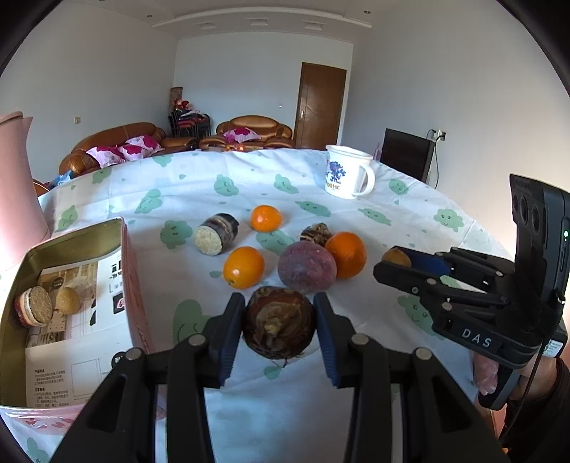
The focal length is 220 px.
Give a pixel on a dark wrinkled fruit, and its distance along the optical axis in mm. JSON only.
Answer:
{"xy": [315, 233], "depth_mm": 244}

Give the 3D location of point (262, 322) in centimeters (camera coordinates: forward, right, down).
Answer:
(9.9, -0.8, 3.7)

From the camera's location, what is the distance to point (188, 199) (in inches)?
13.38

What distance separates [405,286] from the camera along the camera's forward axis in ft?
0.44

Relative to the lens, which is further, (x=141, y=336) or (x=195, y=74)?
(x=195, y=74)

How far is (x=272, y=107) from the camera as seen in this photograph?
3590mm

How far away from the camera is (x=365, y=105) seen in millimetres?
2618

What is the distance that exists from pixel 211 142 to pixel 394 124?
8.631 ft

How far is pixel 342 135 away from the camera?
385.2 centimetres

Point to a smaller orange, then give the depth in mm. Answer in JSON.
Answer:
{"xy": [244, 267], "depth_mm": 182}

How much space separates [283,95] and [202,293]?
14.311 ft

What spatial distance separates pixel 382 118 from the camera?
2.11 metres

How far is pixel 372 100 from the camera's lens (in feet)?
7.70

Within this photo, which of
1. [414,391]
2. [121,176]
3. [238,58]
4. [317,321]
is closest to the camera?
[414,391]

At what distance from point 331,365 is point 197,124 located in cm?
425.0

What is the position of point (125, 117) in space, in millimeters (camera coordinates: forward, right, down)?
(2274, -2331, -1923)

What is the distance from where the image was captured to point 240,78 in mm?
3253

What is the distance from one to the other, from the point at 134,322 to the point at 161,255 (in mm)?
125

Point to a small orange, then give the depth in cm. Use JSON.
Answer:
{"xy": [265, 218], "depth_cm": 26.8}

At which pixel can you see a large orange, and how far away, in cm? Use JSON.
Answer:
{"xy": [346, 254], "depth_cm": 20.1}

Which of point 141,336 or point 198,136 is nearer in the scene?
point 141,336

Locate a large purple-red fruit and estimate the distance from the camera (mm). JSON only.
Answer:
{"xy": [306, 266], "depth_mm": 170}
